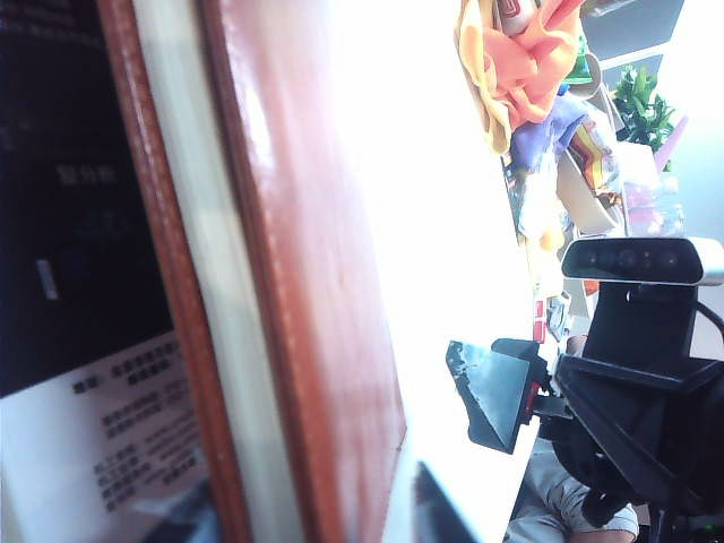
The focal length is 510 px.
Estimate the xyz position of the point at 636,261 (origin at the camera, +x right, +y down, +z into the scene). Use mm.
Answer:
(136, -6, 266)

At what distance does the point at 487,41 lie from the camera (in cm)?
60.5

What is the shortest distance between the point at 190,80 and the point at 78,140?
2.65 inches

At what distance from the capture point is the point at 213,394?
86 millimetres

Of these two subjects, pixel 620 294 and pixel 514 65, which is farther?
pixel 514 65

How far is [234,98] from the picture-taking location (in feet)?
0.260

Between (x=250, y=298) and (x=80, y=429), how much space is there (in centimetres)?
6.7

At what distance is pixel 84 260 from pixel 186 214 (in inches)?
2.32

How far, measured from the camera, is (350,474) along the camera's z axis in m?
0.116

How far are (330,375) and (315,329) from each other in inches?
0.56

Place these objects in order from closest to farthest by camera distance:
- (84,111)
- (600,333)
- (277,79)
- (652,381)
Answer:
1. (277,79)
2. (84,111)
3. (652,381)
4. (600,333)

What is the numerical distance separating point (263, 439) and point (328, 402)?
2.3 centimetres

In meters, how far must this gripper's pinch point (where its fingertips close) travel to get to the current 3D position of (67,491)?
0.063

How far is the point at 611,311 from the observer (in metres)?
0.273

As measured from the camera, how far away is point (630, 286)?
0.894 feet

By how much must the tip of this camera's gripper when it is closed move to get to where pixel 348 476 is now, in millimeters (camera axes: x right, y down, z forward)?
(4, 8, 20)

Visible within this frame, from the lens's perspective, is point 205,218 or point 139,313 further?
point 139,313

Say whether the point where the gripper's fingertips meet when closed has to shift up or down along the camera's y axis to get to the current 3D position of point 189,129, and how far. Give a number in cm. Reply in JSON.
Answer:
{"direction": "up", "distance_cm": 6.0}

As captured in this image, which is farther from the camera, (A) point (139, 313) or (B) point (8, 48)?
(A) point (139, 313)

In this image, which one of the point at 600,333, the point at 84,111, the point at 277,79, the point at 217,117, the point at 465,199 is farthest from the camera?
the point at 465,199

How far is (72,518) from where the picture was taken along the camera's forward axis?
115 millimetres

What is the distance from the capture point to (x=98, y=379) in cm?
12.5

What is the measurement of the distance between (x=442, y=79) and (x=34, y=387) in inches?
18.77

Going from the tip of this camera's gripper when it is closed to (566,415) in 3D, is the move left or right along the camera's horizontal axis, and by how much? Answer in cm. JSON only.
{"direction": "right", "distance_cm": 11.1}

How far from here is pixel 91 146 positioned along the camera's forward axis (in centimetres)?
13.1

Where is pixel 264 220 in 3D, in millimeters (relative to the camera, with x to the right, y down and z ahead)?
(-18, -9, 84)

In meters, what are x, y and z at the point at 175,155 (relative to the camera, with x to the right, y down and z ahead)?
(-0.031, -0.018, 0.081)
